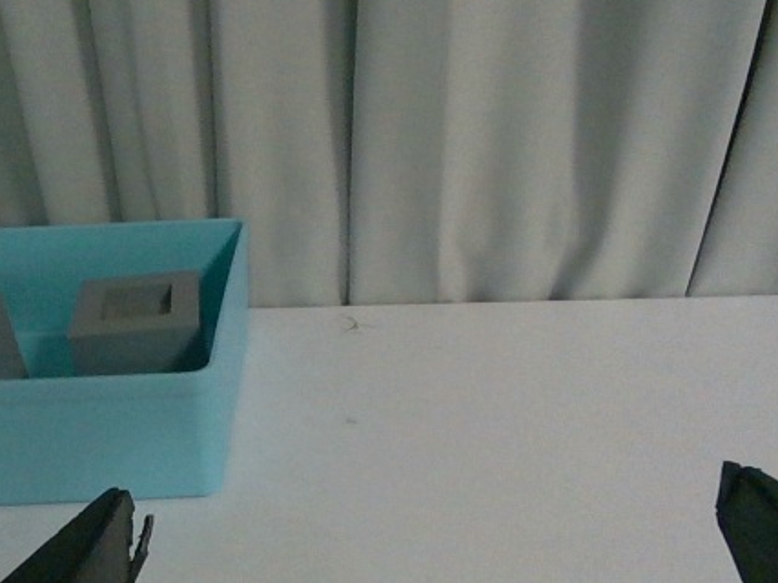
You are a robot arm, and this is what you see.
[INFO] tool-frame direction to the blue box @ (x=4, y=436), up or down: down
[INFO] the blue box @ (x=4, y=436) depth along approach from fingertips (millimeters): 267
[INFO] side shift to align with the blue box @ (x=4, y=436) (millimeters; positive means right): -210
